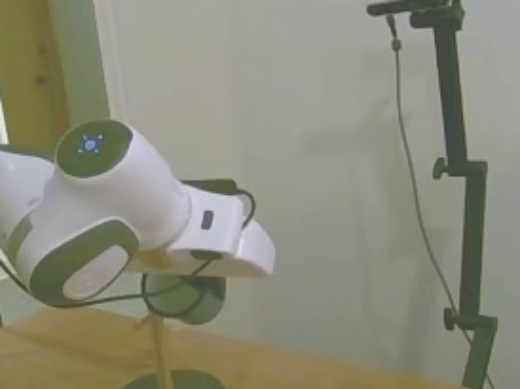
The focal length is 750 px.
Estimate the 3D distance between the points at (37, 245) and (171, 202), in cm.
13.4
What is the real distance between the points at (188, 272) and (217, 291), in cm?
7.4
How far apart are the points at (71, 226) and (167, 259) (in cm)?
13.0
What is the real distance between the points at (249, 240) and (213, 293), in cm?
16.1
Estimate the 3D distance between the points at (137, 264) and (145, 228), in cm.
15.3
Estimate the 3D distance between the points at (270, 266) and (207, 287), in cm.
12.1
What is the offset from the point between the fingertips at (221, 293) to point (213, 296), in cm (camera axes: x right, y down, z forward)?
-1.0, 0.3, -1.4
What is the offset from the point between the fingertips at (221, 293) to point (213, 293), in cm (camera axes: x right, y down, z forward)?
-1.1, -0.3, -2.7
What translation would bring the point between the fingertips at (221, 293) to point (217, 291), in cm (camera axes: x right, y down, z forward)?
-0.7, -0.6, -3.5
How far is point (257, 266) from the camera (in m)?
0.781
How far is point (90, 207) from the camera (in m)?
0.663
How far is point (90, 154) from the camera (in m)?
0.656
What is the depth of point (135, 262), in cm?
85.1
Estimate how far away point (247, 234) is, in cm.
77.1
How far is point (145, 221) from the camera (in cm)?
69.8
